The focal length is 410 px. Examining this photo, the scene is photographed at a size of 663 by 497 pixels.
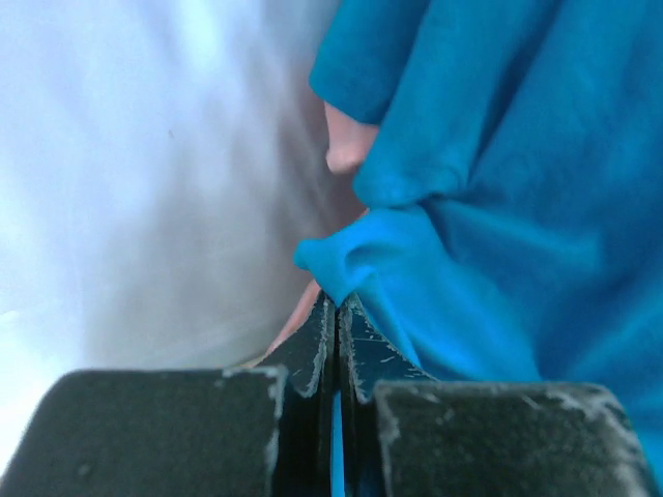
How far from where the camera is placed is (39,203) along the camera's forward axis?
7.35 inches

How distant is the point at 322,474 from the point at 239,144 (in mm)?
190

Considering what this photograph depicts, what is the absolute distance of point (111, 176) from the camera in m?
0.197

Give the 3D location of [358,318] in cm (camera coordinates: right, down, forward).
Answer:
(0.6, 1.9, 11.4)

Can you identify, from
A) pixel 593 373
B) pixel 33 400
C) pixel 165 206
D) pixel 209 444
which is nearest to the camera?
pixel 209 444

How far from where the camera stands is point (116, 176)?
0.198 metres

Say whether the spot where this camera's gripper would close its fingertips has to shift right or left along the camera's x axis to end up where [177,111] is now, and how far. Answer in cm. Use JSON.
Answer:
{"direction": "left", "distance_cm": 7.7}

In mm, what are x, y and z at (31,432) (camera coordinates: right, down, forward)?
(-24, 14, 32)

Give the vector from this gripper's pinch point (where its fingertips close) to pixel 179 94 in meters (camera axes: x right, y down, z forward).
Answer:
(-0.074, -0.091, 0.038)

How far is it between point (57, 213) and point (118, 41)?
0.293 feet

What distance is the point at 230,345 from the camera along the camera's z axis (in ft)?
1.018

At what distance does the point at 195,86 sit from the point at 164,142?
0.032m

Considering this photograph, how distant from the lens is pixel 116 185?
20.2 cm

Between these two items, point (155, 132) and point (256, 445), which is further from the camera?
point (155, 132)

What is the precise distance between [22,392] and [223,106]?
228 millimetres

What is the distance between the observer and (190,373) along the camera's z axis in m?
0.035

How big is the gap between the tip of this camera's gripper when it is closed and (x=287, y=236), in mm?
160

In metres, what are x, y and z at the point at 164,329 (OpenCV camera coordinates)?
(-0.127, 0.059, 0.295)

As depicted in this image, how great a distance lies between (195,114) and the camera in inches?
7.81

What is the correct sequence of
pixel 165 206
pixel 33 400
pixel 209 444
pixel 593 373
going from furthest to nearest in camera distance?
pixel 33 400 → pixel 165 206 → pixel 593 373 → pixel 209 444

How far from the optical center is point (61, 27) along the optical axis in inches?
5.74

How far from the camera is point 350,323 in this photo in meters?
0.109

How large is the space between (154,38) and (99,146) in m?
0.055

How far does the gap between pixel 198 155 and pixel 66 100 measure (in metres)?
0.065

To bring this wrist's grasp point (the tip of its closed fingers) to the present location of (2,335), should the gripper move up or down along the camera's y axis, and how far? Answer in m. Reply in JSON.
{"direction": "down", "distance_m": 0.030}

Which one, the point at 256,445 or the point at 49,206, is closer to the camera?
the point at 256,445

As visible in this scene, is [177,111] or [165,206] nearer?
[177,111]
